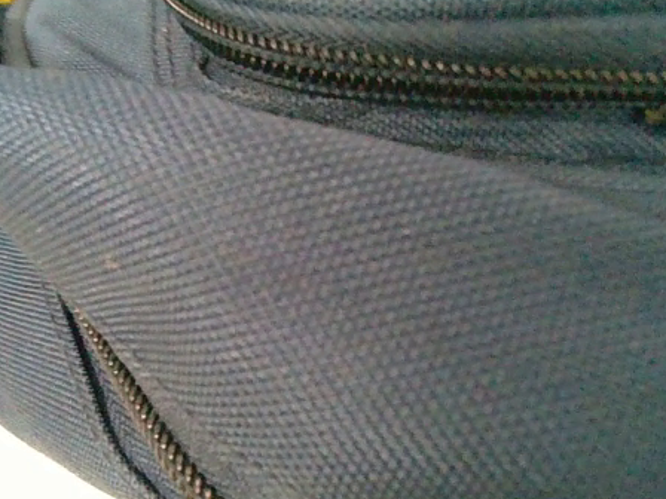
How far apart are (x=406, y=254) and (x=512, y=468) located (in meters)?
0.026

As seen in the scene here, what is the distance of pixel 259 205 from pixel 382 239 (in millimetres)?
15

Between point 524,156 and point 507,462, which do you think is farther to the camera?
point 524,156

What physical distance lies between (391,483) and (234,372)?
2.2 centimetres

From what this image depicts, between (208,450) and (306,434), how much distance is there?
15 millimetres

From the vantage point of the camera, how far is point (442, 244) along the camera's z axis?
6.9cm

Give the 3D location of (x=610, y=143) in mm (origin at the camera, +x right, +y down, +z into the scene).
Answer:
(39, -15, 86)

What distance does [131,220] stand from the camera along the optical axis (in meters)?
0.071

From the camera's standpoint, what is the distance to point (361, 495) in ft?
0.210

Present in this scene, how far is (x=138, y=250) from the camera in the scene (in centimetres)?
7.1

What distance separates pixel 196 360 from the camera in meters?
0.071

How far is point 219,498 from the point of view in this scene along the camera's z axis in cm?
7.2

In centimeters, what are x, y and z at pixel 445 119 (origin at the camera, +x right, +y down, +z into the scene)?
(1.6, -1.9, 8.7)

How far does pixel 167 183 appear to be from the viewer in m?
0.070

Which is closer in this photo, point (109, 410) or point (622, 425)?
point (622, 425)

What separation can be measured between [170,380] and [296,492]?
22mm

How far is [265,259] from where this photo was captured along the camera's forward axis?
7.0 cm

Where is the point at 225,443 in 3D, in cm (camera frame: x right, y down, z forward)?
(-1.3, 2.4, 7.0)

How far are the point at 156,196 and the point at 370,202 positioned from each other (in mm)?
26

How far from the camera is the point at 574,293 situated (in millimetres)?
67
